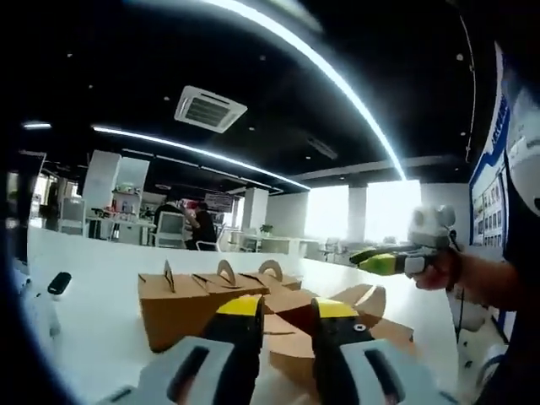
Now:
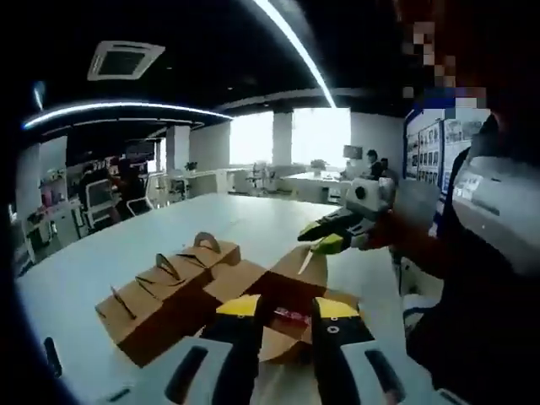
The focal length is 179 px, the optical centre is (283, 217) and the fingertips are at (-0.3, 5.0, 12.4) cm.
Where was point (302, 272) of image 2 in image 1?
[360, 304]
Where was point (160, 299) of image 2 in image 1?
[208, 291]
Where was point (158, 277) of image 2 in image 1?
[214, 279]
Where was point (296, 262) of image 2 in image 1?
[355, 296]
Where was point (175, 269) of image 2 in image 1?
[235, 278]
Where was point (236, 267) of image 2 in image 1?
[294, 291]
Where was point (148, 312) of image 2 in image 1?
[190, 294]
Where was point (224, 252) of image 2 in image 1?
[286, 282]
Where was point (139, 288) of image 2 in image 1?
[191, 280]
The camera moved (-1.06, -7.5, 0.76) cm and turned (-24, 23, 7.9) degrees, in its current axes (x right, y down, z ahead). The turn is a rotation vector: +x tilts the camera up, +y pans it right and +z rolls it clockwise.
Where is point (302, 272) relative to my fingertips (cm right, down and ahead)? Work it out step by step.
Match in image 1: (360, 304)
Lens distortion: too large to triangulate
Depth by eye ≈ 26.6 cm
Right of the camera ≈ 2.9 cm
Down from the camera ≈ 8.5 cm
Offset = (right, down, depth) - fingertips = (2.9, 8.5, 26.6) - (-0.3, 5.0, 12.4) = (3.2, 3.5, 14.2) cm
Between the fingers? no
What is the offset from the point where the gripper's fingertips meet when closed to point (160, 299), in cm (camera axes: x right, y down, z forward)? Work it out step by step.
Match in image 1: (208, 291)
Lens distortion: too large to triangulate
Depth by eye ≈ 18.0 cm
Right of the camera ≈ -16.6 cm
Down from the camera ≈ 11.0 cm
Offset = (right, down, depth) - fingertips = (-16.6, 11.0, 18.0) - (-0.3, 5.0, 12.4) = (-16.3, 6.0, 5.6) cm
Between the fingers? no
